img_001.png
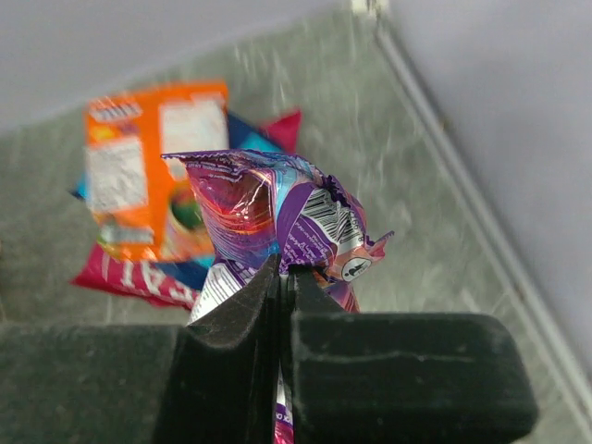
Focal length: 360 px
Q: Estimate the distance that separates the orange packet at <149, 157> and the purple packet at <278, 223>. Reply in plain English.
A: The distance of the orange packet at <149, 157> from the purple packet at <278, 223> is about 8.9 inches.
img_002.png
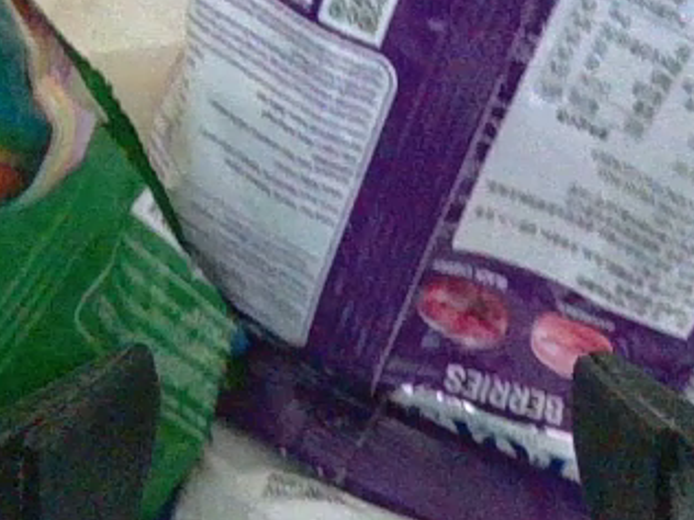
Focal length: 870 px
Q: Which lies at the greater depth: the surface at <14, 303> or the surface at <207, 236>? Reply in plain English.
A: Comparing the surface at <207, 236> and the surface at <14, 303>, the more distant object is the surface at <207, 236>.
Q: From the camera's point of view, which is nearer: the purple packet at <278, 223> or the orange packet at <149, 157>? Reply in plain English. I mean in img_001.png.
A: Depth-wise, of the purple packet at <278, 223> and the orange packet at <149, 157>, the nearer is the purple packet.
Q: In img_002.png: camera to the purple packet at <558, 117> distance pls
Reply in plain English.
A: In camera coordinates, the purple packet at <558, 117> has a depth of 5.9 inches.
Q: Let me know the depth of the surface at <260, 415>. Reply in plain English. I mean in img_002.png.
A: The depth at the surface at <260, 415> is 6.7 inches.
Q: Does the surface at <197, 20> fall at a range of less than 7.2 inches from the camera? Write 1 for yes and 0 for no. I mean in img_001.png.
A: 0
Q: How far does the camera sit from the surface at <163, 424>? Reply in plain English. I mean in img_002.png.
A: Relative to the camera, the surface at <163, 424> sits at a depth of 6.0 inches.
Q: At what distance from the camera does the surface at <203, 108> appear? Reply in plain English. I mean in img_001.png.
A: Measured from the camera, the surface at <203, 108> is 13.2 inches away.
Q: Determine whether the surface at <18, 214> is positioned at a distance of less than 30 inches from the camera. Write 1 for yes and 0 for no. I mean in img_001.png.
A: 1
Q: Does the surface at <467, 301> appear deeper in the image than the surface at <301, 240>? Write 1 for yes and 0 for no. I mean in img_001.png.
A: 1
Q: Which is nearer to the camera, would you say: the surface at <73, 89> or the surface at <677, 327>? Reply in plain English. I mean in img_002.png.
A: Measured from the camera, the closer of the surface at <73, 89> and the surface at <677, 327> is the surface at <73, 89>.
